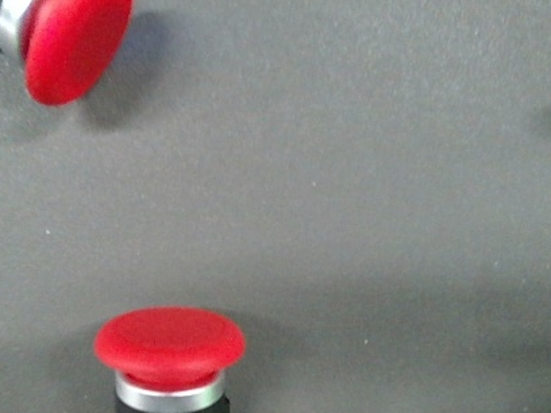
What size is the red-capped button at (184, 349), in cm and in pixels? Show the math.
Actual span ≈ 3.8 cm
Opposite edges: (95, 349), (243, 349)
Apparent span = 243 − 95 = 148 px
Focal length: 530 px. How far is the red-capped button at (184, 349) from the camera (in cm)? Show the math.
Depth = focal length × actual span ÷ apparent span = 530 × 3.8 ÷ 148 = 13.6 cm
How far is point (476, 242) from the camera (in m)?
0.158
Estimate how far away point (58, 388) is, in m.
0.167
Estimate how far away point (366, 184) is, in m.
0.155
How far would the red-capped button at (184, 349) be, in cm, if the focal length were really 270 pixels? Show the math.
Depth = focal length × actual span ÷ apparent span = 270 × 3.8 ÷ 148 = 6.9 cm
